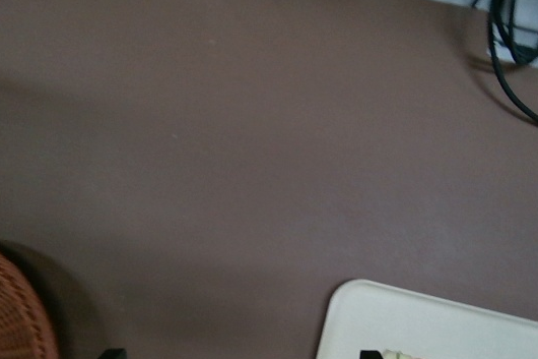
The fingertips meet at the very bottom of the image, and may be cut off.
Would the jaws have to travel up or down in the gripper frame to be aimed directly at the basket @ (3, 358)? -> down
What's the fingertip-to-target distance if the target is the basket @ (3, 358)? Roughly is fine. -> 0.37 metres
